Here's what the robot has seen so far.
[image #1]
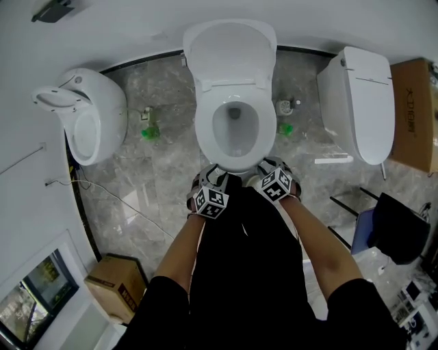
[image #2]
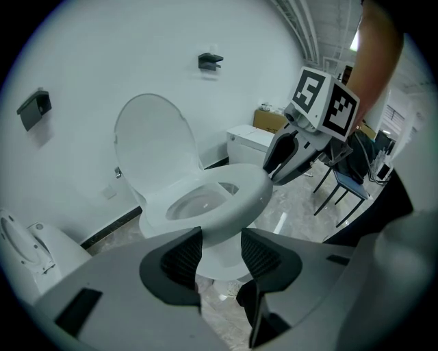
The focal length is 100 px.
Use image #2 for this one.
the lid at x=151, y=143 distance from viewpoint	37 cm.
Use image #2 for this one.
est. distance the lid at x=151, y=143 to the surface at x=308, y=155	49 cm.
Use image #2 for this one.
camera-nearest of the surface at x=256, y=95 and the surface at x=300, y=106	The surface at x=300, y=106.
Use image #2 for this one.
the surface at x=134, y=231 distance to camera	64 cm.
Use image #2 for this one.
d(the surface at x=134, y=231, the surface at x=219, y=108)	132 cm.
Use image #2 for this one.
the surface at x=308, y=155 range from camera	12 cm.
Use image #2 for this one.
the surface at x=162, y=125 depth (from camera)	37 cm.
